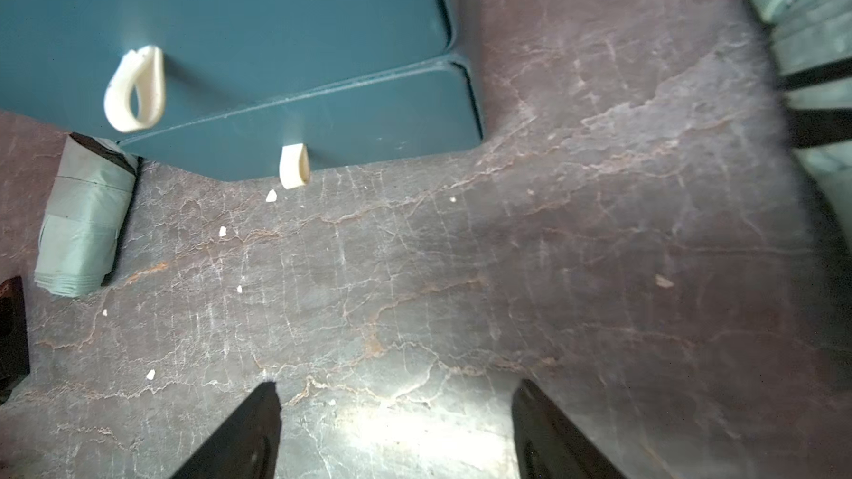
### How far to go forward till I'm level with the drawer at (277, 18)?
about 40 mm

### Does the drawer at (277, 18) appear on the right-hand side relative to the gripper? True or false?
false

